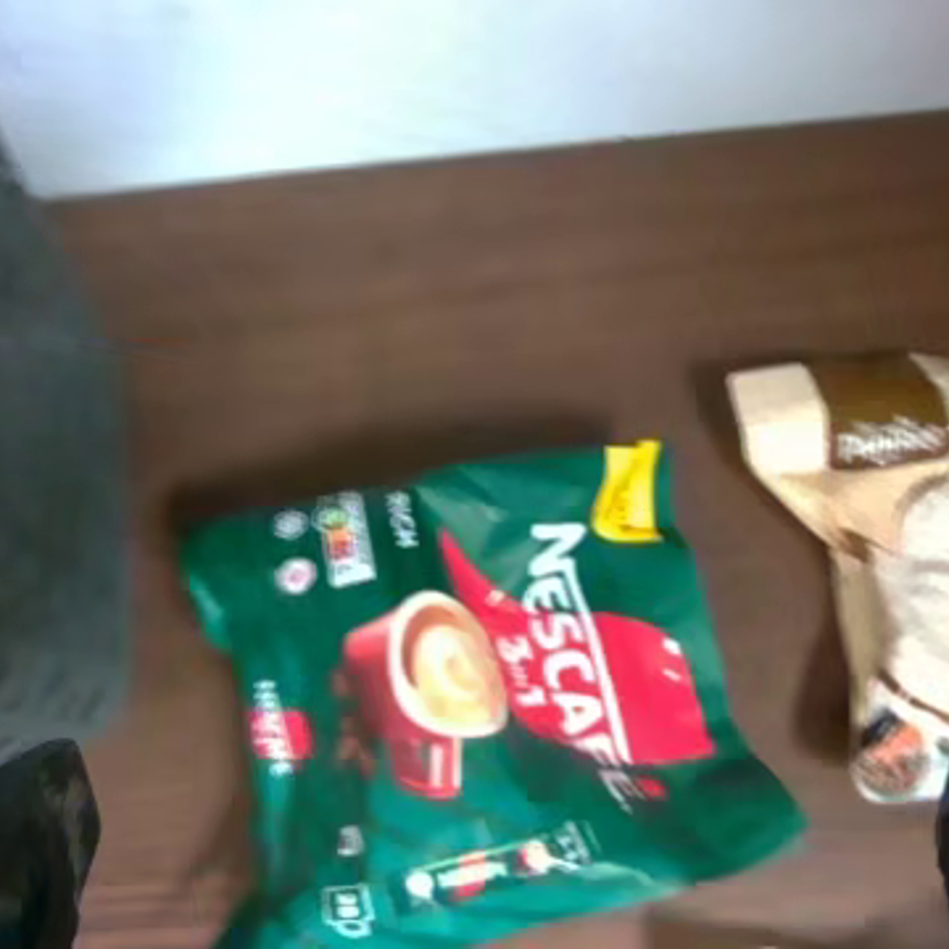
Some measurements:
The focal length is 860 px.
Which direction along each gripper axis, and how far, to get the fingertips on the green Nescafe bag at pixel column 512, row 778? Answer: 0.1 inches left / 6.2 inches down / 6.5 inches forward
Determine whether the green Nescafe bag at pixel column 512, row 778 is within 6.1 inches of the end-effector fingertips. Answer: no
